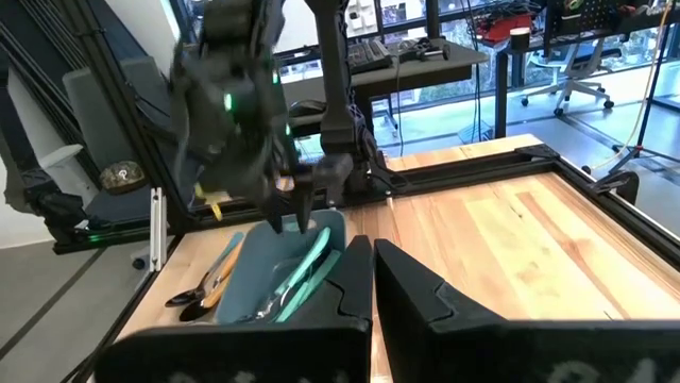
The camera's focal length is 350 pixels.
Question: Tell me the distance between the point at (466, 290) and the point at (506, 33). Use m. A rough figure will do.
Answer: 2.32m

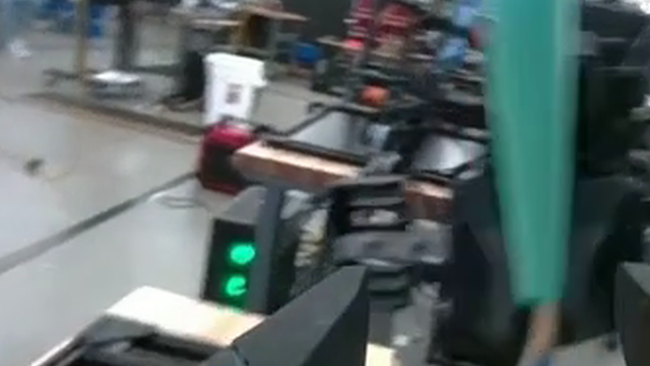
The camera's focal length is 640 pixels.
Question: Tell me the distance between the teal handle at pixel (533, 83) and the point at (333, 40). Use m. A rough figure will do.
Answer: 5.41m

